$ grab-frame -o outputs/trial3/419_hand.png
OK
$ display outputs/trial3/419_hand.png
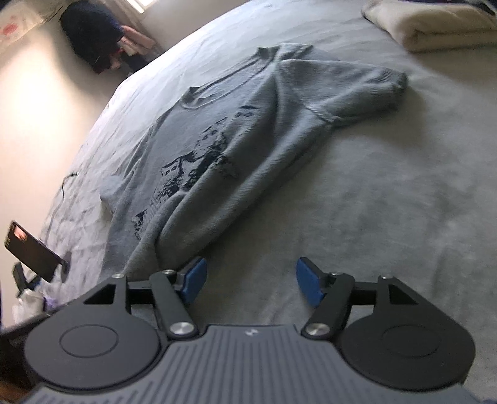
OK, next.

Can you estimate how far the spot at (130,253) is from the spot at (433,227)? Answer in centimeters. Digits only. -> 31.6
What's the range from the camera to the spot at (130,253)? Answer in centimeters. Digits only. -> 26.6
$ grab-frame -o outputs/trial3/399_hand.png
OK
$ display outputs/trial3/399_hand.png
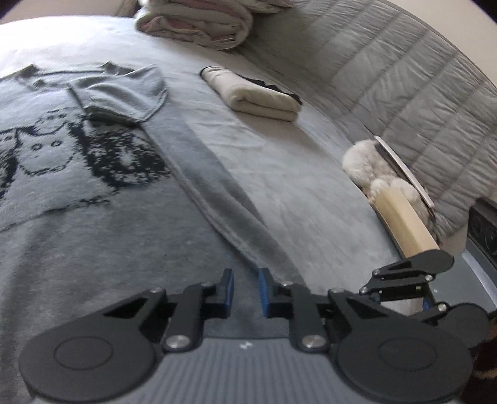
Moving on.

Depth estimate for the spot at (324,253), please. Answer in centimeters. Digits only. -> 25.4
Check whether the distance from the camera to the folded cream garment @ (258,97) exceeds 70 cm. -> no
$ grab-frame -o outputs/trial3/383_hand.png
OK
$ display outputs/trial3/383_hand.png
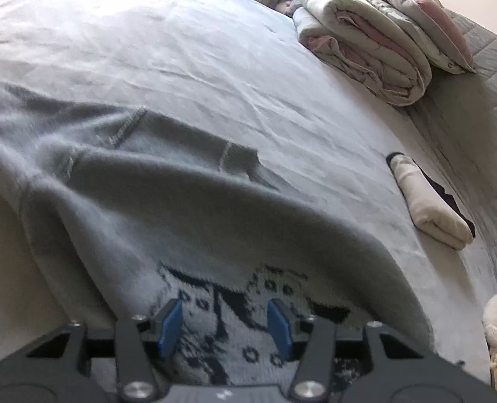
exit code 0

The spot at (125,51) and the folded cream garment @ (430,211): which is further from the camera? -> folded cream garment @ (430,211)
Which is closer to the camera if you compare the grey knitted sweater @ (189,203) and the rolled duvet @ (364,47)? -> grey knitted sweater
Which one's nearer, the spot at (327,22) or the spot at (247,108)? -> spot at (247,108)
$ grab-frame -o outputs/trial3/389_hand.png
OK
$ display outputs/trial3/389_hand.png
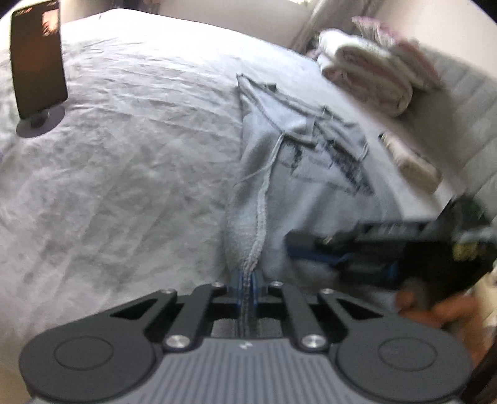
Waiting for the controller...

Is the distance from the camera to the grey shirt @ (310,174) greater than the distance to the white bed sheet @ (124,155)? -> yes
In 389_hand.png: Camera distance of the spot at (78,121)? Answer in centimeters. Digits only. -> 24.0
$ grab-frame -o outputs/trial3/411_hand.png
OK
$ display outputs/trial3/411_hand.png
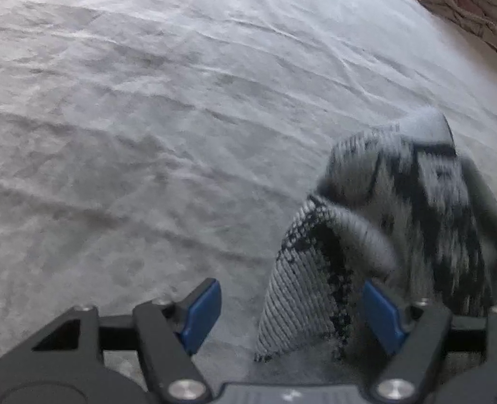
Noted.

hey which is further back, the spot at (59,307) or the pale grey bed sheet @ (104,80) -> pale grey bed sheet @ (104,80)
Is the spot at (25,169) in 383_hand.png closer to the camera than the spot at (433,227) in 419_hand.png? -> no
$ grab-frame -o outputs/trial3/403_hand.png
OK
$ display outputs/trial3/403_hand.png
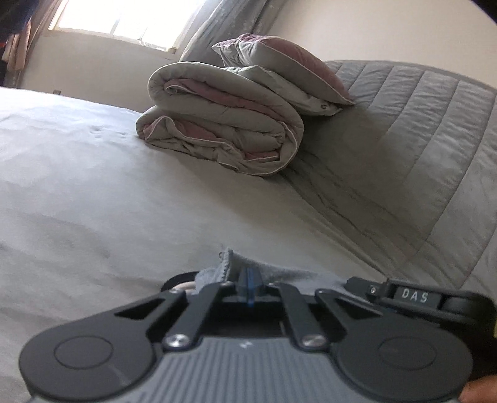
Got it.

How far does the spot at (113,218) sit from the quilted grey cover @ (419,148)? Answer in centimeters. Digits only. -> 66.3
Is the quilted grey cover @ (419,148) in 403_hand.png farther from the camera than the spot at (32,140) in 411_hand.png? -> yes
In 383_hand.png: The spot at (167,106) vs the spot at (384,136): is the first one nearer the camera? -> yes
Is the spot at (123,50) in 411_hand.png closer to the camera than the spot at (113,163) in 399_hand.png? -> no
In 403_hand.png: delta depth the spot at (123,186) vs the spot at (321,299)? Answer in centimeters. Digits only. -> 21.9
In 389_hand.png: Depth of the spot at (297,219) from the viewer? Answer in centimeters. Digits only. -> 25.9
